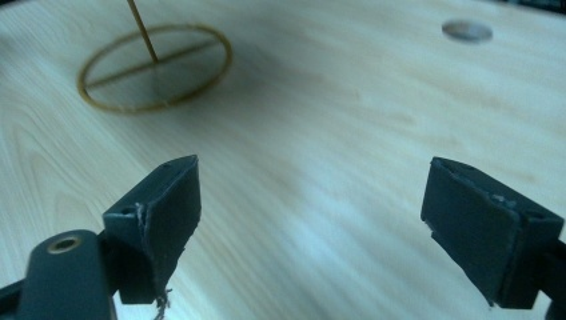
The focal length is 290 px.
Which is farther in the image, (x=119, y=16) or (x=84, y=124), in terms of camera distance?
(x=119, y=16)

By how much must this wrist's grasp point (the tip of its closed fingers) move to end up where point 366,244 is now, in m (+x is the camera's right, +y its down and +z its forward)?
(0.040, 0.043, 0.057)

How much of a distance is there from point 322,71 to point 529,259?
0.805 ft

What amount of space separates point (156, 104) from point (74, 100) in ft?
0.28

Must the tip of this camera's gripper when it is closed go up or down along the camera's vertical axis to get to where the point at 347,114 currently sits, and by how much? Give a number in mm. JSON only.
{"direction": "up", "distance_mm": 45}

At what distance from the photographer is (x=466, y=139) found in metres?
0.22

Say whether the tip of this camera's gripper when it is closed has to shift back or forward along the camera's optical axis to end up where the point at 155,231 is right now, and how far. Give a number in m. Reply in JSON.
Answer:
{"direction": "back", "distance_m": 0.046}

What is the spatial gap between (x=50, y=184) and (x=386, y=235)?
9.30 inches

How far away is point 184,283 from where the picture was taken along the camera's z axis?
160mm

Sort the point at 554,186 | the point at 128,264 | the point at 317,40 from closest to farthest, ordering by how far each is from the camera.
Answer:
the point at 128,264 < the point at 554,186 < the point at 317,40

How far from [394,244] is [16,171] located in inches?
10.87

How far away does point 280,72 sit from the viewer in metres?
0.28

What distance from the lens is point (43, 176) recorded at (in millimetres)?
216

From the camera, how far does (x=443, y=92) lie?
0.25 meters

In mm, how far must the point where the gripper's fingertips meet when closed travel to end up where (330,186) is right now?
88

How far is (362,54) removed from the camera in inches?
11.72

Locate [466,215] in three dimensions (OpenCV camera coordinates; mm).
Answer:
(49, 15, 76)

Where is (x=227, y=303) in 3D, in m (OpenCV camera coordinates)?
(-0.029, 0.076, 0.152)

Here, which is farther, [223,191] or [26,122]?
[26,122]

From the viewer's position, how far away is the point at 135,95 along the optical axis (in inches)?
10.78

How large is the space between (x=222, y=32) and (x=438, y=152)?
0.27 metres

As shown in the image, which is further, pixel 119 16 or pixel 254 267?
pixel 119 16

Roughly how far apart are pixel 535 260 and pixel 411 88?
0.22 meters

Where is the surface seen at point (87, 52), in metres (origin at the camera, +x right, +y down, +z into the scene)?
(-0.226, -0.124, 0.333)

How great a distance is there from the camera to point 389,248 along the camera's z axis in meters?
0.17

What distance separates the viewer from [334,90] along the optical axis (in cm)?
26.2

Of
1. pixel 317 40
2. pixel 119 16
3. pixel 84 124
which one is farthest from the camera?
pixel 119 16
